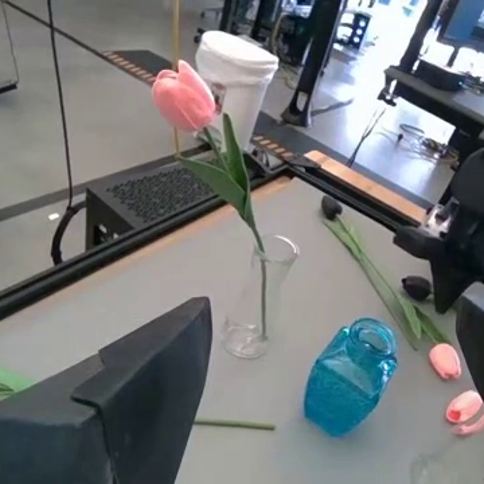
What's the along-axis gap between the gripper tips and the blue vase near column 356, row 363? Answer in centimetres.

Close to 23.6 centimetres.

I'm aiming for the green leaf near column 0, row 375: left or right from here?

left

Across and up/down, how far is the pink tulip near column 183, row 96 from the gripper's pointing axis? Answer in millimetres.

It's 81 millimetres to the left and 51 millimetres up.

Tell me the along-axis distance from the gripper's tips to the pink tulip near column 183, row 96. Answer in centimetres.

Around 20.0 centimetres forward.

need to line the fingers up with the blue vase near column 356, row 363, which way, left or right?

Should be right.

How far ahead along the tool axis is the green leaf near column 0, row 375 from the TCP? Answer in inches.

8.8 inches forward.

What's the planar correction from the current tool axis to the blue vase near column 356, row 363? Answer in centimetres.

The sideways and vertical offset from the gripper's axis to the blue vase near column 356, row 363 is 4.7 centimetres to the right and 17.7 centimetres down.

